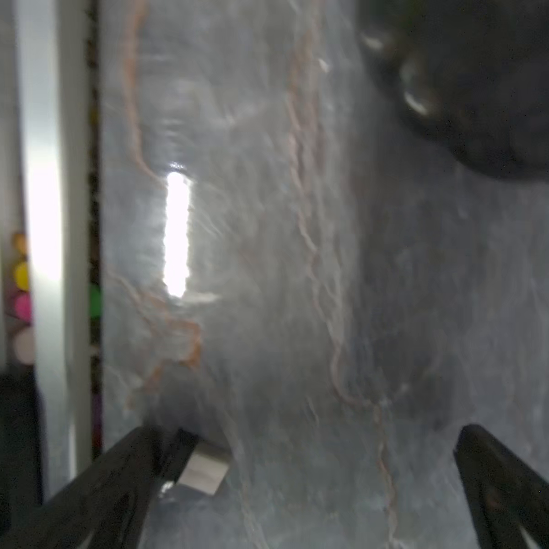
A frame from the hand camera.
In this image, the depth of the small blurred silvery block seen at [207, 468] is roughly 0.099 metres.
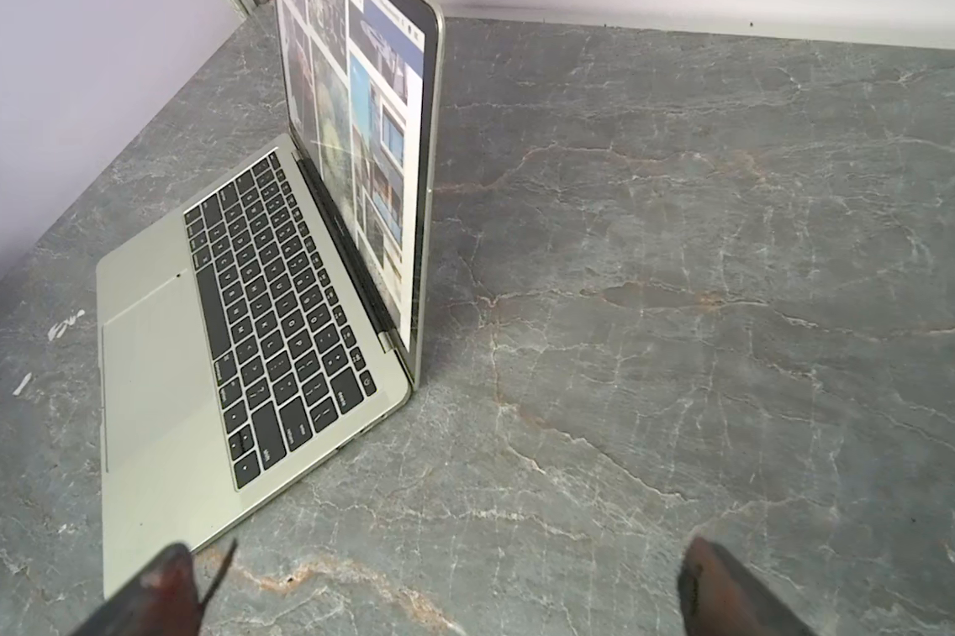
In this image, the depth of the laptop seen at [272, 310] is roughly 0.419 metres.
